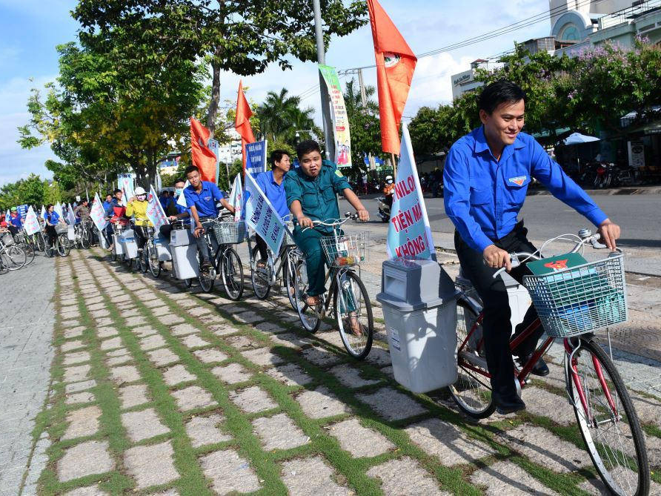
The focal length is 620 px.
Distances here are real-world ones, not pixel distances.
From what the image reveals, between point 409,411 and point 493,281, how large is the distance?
4.05 ft

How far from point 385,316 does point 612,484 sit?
1.58 metres

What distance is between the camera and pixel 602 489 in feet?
9.28

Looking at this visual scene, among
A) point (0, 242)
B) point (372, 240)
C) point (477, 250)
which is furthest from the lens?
point (0, 242)

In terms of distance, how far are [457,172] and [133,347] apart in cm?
471

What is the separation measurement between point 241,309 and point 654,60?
69.4 feet

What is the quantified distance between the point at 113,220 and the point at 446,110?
1075 inches

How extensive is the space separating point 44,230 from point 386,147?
19273 millimetres

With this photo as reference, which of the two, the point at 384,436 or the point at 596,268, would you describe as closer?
the point at 596,268

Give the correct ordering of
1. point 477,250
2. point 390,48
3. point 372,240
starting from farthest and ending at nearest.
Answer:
point 372,240 > point 390,48 > point 477,250

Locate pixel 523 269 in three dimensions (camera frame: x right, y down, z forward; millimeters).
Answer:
(1007, 112, 3213)

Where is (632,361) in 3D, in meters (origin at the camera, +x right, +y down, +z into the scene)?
(2.10, 0.79, 4.28)

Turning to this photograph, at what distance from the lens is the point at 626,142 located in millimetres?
28150

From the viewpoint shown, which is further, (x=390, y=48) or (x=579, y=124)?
(x=579, y=124)

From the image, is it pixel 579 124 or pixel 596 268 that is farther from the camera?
pixel 579 124

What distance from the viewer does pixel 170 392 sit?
497 cm

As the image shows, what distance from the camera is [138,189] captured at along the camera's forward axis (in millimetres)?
14459

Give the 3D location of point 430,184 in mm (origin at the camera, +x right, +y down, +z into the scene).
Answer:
(6196, -3913, 38359)

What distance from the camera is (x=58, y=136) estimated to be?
85.2ft

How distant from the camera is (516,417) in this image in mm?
3704

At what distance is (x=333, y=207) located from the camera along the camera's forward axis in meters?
5.88

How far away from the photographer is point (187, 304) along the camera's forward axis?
29.4 feet

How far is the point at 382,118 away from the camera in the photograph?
22.3 feet
